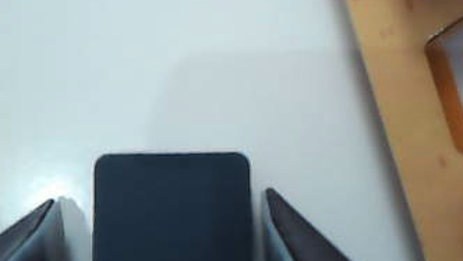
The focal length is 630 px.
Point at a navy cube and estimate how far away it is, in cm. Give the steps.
Location: (172, 212)
Endpoints: (94, 234), (252, 232)
Size in the image = √((252 - 94)² + (234 - 232)²) = 158 px
Physical size ≈ 3.1 cm
Depth = focal length · physical size / size in the image = 630 · 3.1 / 158 = 12.4 cm
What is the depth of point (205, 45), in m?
0.138
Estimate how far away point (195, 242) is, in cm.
12.6
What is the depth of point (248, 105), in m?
0.137
